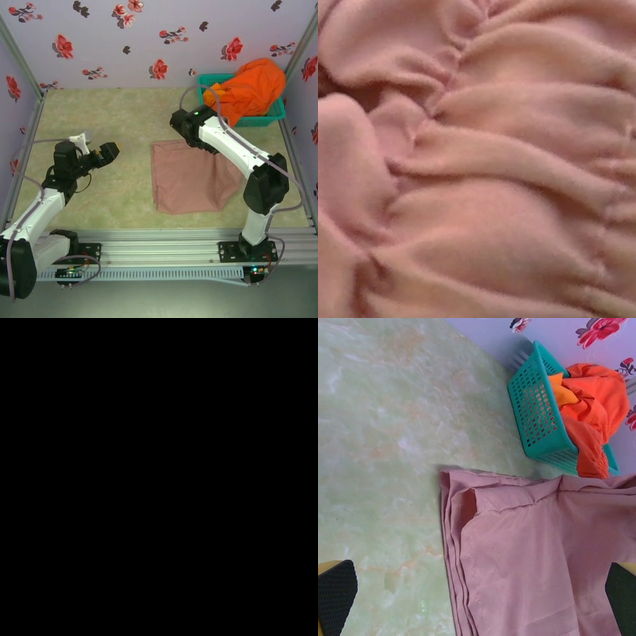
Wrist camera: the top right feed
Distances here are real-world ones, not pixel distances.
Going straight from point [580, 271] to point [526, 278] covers 0.3 inches.
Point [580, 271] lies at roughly 2.7 inches from the camera.
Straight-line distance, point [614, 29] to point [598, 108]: 0.6 inches.
